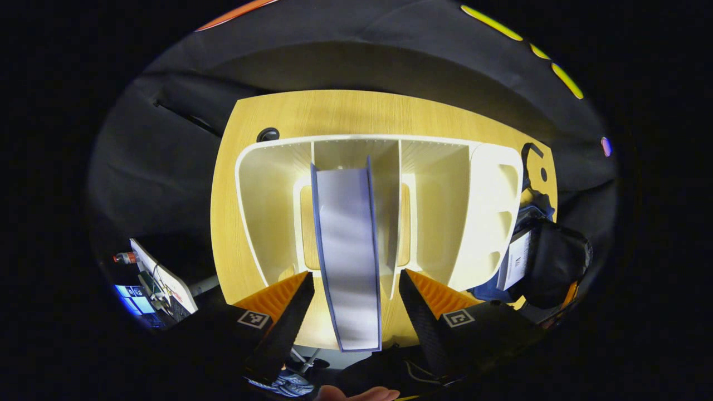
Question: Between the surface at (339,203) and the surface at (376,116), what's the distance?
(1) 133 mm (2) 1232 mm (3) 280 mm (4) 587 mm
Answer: 3

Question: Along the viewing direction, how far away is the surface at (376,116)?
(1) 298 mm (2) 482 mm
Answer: 1

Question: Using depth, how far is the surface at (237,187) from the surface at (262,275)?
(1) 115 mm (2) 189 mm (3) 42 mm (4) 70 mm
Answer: 1

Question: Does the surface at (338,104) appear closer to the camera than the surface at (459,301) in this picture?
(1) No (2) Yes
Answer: 1

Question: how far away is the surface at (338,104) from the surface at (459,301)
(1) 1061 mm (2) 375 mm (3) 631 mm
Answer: 2

